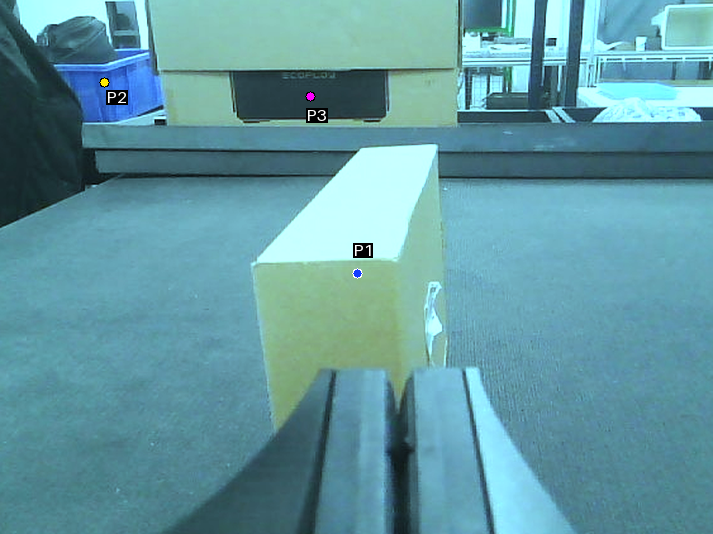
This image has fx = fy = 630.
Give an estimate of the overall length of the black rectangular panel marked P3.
24.0 cm

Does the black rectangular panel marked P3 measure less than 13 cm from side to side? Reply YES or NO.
YES

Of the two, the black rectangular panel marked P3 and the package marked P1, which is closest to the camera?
The package

